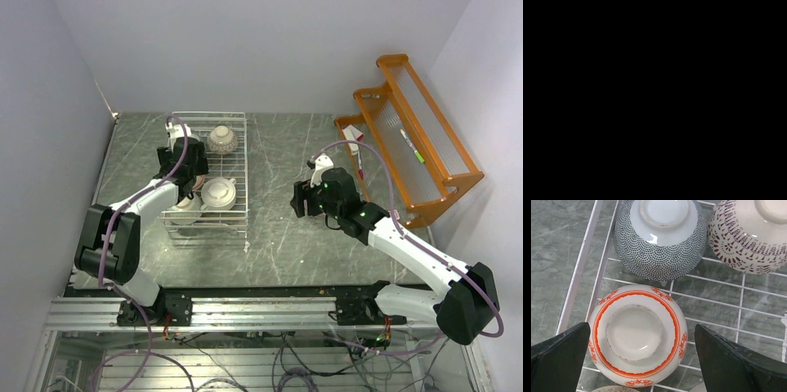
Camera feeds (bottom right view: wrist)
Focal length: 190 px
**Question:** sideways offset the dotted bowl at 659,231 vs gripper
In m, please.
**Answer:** About 0.014 m right.

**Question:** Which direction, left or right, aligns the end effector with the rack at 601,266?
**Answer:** Left, judging by the image.

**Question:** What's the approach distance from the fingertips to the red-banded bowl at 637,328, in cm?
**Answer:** Still 0.7 cm.

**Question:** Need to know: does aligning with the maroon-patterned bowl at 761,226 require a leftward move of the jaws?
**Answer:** no

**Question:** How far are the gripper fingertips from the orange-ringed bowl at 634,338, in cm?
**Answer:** That's about 1.8 cm.

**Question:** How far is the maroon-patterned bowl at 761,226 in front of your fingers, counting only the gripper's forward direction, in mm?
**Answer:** Approx. 103 mm.

